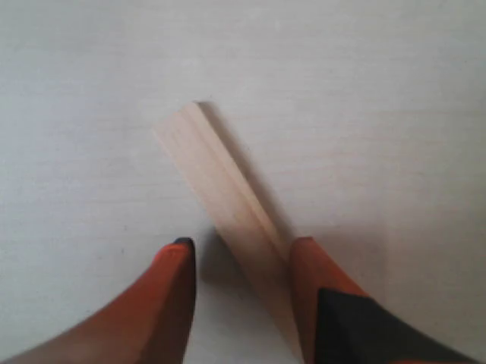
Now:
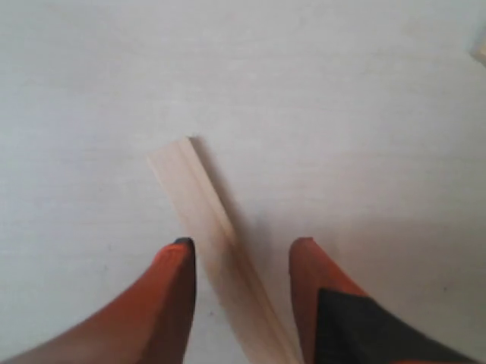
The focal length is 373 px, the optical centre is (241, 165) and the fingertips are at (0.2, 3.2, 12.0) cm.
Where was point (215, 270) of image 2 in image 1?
[242, 249]
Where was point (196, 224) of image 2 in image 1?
[217, 201]
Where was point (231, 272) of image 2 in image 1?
[261, 253]
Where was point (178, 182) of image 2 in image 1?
[193, 154]
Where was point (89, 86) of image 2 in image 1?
[90, 46]
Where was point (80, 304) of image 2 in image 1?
[98, 290]
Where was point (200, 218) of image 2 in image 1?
[220, 193]
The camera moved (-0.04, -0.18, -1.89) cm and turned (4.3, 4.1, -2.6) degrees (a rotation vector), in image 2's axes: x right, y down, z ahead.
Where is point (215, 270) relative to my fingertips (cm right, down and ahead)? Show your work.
Same point in image 1: (242, 249)
Lens distortion: small
Corrected for the turn = (242, 249) rotated by (-4.3, -4.1, 2.6) degrees = (210, 279)
Shift in y = 279 - 270 = 9 px, too small to triangulate
Depth by eye ≈ 14.3 cm
Right of the camera = (x - centre x) × depth / focal length = (215 - 241) × 14.3 / 373 = -1.0 cm
Down from the camera = (y - centre y) × depth / focal length = (270 - 165) × 14.3 / 373 = 4.0 cm
From the fingertips = (right, down, depth) - fingertips = (-1.0, 4.0, 14.3) - (0.2, 3.2, 12.0) = (-1.2, 0.8, 2.3) cm
Between the fingers? no
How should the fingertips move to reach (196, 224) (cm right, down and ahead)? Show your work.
Same point in image 1: (217, 201)
Lens distortion: small
Corrected for the turn = (217, 201) rotated by (-4.3, -4.1, 2.6) degrees = (187, 228)
Shift in x = 187 - 196 = -9 px, too small to triangulate
Depth by eye ≈ 14.3 cm
Right of the camera = (x - centre x) × depth / focal length = (196 - 241) × 14.3 / 373 = -1.7 cm
Down from the camera = (y - centre y) × depth / focal length = (224 - 165) × 14.3 / 373 = 2.3 cm
From the fingertips = (right, down, depth) - fingertips = (-1.7, 2.3, 14.3) - (0.2, 3.2, 12.0) = (-1.9, -0.9, 2.3) cm
Between the fingers? no
